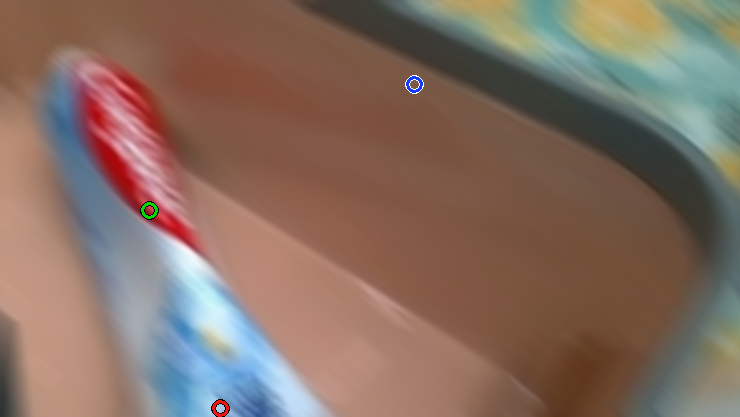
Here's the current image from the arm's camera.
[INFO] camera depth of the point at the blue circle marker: 19.6 centimeters
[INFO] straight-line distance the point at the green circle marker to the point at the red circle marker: 6.0 centimeters
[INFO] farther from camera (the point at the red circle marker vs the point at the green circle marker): The point at the green circle marker
